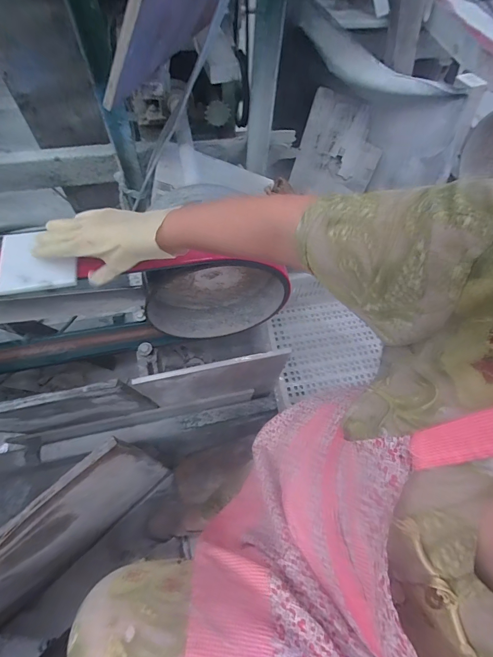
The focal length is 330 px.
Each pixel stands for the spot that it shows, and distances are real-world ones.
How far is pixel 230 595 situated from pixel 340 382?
0.773 m

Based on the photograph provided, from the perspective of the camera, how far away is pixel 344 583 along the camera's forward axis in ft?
1.037

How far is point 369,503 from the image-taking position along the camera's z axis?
234mm

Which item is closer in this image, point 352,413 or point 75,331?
point 352,413

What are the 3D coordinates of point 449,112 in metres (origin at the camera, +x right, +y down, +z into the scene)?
(0.582, -0.620, 0.920)

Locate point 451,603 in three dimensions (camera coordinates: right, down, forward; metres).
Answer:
(0.118, 0.158, 0.193)

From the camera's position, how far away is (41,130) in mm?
1093

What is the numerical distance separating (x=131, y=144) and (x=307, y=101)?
2.228 ft

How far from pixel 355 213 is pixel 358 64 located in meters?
1.124

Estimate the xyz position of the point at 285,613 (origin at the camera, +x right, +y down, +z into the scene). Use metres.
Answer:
(0.036, 0.264, 0.316)

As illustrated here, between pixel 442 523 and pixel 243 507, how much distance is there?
41.9cm

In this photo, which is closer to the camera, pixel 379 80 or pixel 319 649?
pixel 319 649

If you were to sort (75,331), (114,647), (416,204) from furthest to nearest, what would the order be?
(75,331) > (114,647) > (416,204)

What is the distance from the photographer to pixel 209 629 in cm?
29.3

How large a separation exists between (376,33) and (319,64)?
22.3 centimetres

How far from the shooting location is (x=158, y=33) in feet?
1.897

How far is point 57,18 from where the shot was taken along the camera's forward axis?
84.3 cm

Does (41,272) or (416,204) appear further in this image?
(41,272)

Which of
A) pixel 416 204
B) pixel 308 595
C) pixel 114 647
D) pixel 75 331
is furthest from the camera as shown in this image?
pixel 75 331

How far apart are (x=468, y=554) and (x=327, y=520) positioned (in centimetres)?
17.1

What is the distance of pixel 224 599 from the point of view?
0.316m

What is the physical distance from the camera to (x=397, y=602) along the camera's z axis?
232 millimetres

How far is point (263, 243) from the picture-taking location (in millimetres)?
340
